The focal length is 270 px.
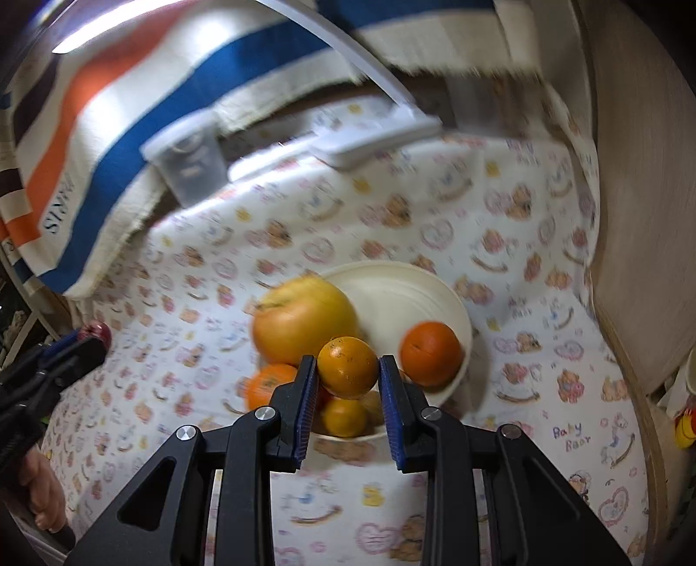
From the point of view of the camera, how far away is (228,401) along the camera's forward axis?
236 mm

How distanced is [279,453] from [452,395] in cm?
16.4

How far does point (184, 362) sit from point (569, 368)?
433 millimetres

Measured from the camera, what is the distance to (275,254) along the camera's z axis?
1.000ft

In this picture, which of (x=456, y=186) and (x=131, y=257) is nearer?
(x=456, y=186)

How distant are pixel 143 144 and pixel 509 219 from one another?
1.479ft

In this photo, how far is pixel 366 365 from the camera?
112mm

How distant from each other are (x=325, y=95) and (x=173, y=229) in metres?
0.263

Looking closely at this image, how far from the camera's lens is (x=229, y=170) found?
11.46 inches

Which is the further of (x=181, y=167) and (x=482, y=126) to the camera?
(x=181, y=167)

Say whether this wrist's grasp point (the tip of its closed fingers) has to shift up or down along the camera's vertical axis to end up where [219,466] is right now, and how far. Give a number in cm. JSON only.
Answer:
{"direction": "down", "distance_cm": 1.8}

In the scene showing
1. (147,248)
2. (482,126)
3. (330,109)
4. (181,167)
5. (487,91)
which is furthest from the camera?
(147,248)

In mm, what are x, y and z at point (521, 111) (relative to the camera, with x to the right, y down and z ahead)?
(203, -213, 207)

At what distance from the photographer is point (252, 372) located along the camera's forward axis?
25.8 centimetres

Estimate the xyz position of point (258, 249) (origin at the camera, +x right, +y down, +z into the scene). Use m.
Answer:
(-0.107, -0.053, 0.303)

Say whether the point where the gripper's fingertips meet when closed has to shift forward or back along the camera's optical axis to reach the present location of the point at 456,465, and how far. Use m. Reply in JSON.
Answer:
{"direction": "back", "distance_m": 0.074}

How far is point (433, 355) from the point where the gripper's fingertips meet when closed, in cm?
7.9

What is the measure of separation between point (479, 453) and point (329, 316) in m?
0.146

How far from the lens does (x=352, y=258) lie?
0.300 meters

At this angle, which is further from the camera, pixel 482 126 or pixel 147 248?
pixel 147 248

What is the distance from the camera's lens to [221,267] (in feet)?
1.066

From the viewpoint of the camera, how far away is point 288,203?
0.259 meters

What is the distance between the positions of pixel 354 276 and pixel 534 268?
206 mm

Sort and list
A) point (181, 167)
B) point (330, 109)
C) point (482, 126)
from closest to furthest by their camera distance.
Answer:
point (482, 126) < point (181, 167) < point (330, 109)

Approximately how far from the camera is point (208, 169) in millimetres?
264

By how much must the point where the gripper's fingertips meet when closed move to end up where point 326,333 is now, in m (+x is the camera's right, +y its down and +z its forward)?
(-0.017, -0.008, 0.063)

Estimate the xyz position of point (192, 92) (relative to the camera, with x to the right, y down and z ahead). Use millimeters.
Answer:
(-204, -263, 229)
